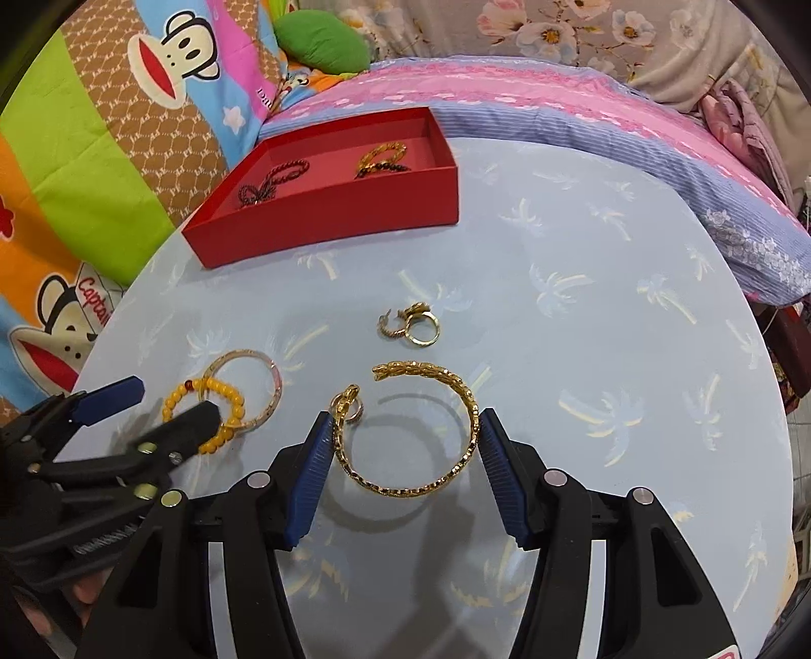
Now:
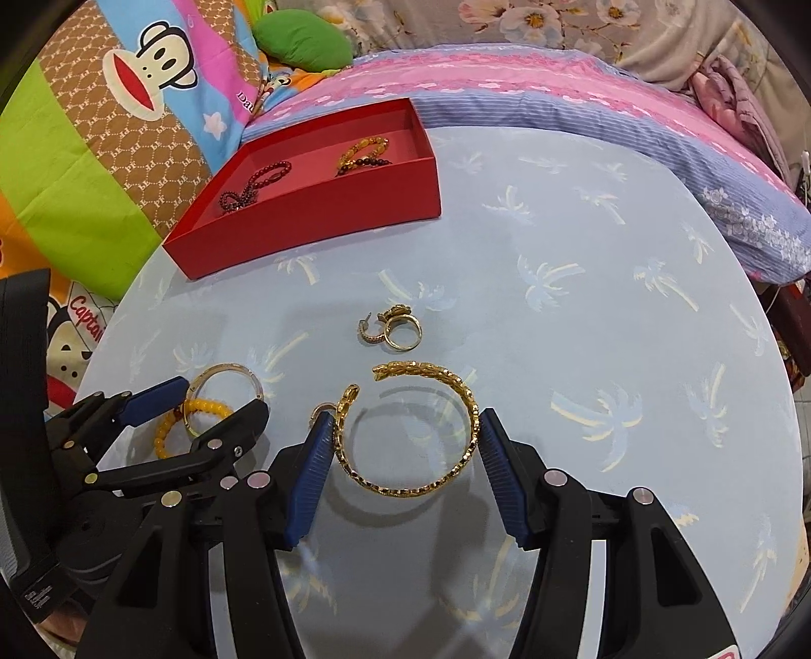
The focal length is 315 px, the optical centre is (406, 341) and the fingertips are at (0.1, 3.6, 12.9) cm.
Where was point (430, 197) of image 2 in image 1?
[448, 204]
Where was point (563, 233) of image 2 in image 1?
[573, 246]
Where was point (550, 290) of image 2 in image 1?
[559, 298]
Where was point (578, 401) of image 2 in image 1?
[583, 400]
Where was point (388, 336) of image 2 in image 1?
[407, 332]
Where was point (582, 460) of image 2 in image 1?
[587, 458]
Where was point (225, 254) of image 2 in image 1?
[242, 245]
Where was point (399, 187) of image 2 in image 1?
[417, 193]
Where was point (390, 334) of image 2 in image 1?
[409, 330]
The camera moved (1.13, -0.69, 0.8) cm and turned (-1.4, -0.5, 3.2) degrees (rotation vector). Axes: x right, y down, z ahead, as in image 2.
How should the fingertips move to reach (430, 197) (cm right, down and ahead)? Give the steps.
Same point in image 1: (448, 204)
Lens distortion: too large to triangulate
Depth by eye ≈ 20.8 cm
Right of the camera ≈ 1.7 cm
Down from the camera ≈ -10.2 cm
From the fingertips = (right, down, depth) - fingertips = (1.7, -10.2, 20.8) - (0.1, 3.6, 12.9) = (1.6, -13.8, 7.9) cm
Between the fingers? no
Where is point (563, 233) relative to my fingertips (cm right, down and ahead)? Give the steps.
Same point in image 1: (573, 246)
Lens distortion: too large to triangulate
Depth by eye ≈ 19.8 cm
Right of the camera ≈ 11.3 cm
Down from the camera ≈ -7.8 cm
From the fingertips = (right, down, depth) - fingertips = (11.3, -7.8, 19.8) - (0.1, 3.6, 12.9) = (11.2, -11.4, 6.9) cm
Between the fingers? no
